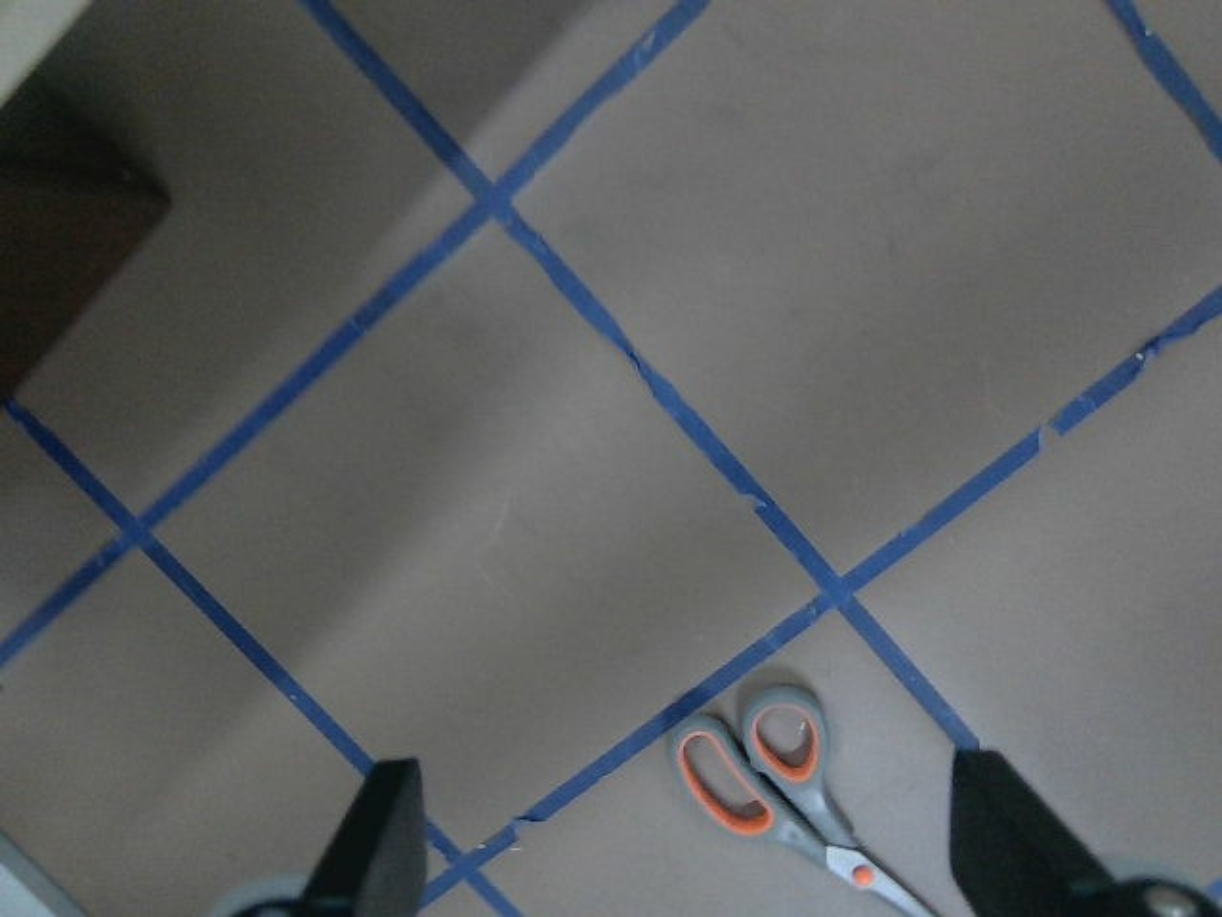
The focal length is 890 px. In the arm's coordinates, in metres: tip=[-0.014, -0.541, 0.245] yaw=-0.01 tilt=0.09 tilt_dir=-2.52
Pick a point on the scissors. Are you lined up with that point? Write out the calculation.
Scissors: pixel (736, 791)
Going straight down, the gripper lands at: (680, 494)
Gap right in the picture ≈ 0.026 m
Gap up in the picture ≈ -0.152 m
Picture right, in the arm's axes = (cos(yaw), sin(yaw)) = (cos(-0.01), sin(-0.01)) = (1.000, -0.010)
Picture up, in the arm's axes = (-sin(yaw), cos(yaw)) = (0.010, 1.000)
Move = gap right * picture right + gap up * picture up = 0.026 * (1.000, -0.010) + (-0.152) * (0.010, 1.000) = (0.024, -0.152) m
Goal = tip + move = (-0.014, -0.541) + (0.024, -0.152) = (0.010, -0.693) m
Distance to move = sqrt(0.024^2 + (-0.152)^2) = 0.154 m
Lined up (within 0.02 m)? 0.154 >= 0.02, so no
